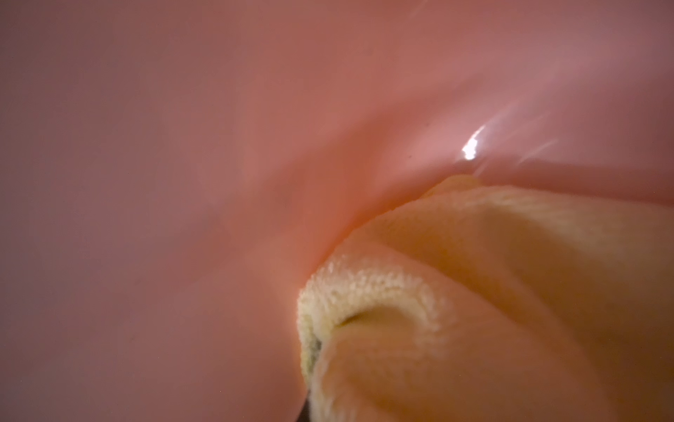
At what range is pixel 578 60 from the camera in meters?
0.06

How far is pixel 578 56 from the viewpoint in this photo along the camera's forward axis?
56mm

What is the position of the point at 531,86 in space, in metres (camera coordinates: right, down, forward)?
(0.050, -0.030, 0.061)

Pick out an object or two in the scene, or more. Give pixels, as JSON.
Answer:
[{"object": "cloth", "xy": [493, 292]}]

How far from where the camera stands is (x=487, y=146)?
6.4cm

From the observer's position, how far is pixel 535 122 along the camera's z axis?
0.06 m

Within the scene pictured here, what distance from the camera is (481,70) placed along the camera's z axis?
62mm

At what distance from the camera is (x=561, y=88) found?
58 millimetres

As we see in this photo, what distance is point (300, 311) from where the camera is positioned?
85 millimetres

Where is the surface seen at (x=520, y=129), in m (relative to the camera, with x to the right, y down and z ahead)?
(0.049, -0.020, 0.063)

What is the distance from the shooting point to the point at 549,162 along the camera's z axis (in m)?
0.06
